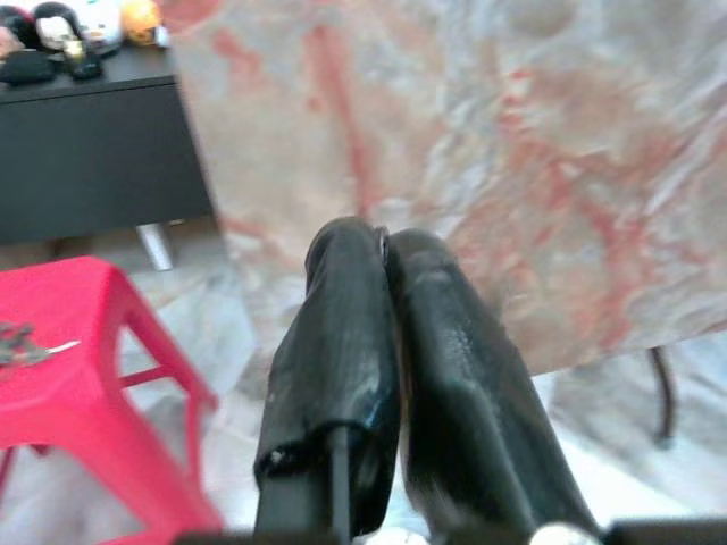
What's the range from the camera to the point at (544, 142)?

45.4cm

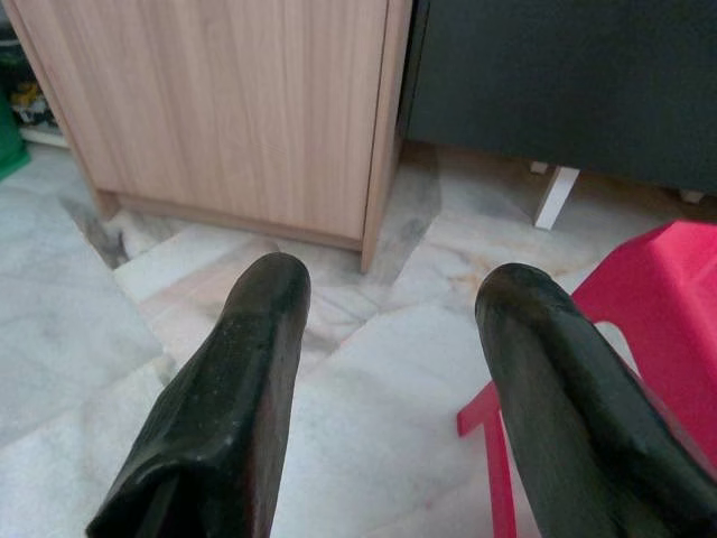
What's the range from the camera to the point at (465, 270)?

94.3cm

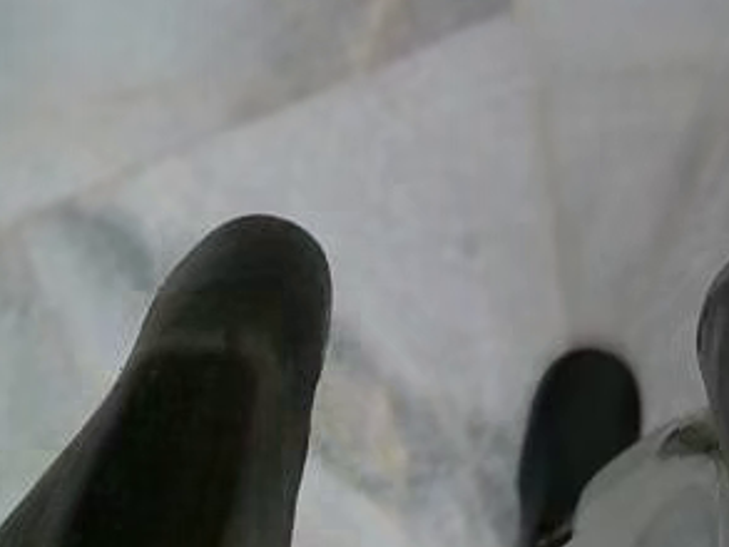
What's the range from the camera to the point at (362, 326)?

65.1cm

